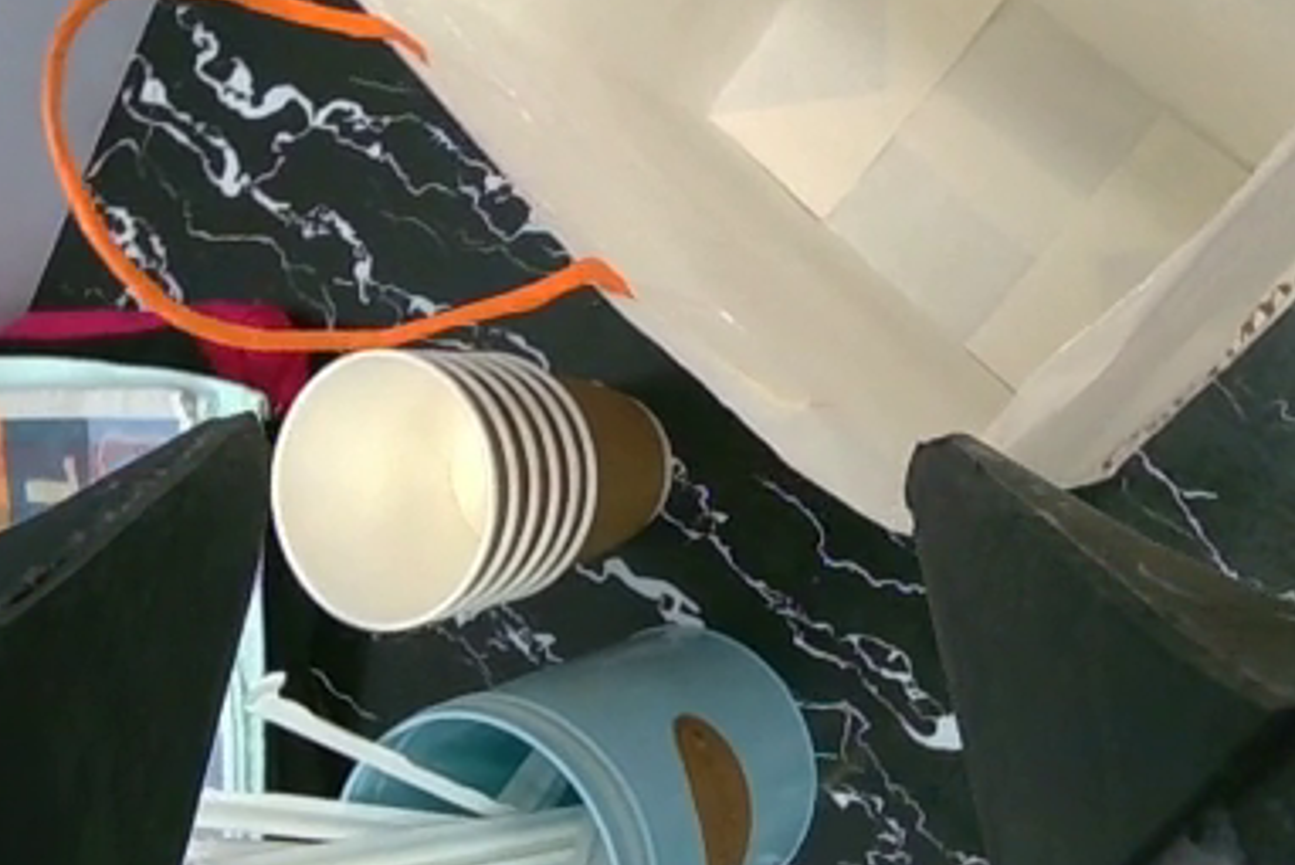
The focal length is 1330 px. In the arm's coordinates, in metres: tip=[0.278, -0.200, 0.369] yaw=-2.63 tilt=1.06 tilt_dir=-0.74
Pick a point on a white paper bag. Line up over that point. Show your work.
White paper bag: at (954, 120)
Going straight down, the gripper lands at: (861, 448)
Error right in the image ~ -0.043 m (measured in the arm's xy plane; from this camera angle, the point appears right of the landing spot)
Error up in the image ~ 0.118 m
Image right, in the arm's axes = (cos(yaw), sin(yaw)) = (cos(-2.63), sin(-2.63)) = (-0.872, -0.490)
Image up, in the arm's axes = (-sin(yaw), cos(yaw)) = (0.490, -0.872)
Move = error right * image right + error up * image up = -0.043 * (-0.872, -0.490) + 0.118 * (0.490, -0.872) = (0.095, -0.082) m
Goal = tip + move = (0.278, -0.200) + (0.095, -0.082) = (0.373, -0.282) m
Distance to move = sqrt(0.095**2 + (-0.082)**2) = 0.125 m
Already lined up (within 0.02 m)? 0.125 >= 0.02, so no
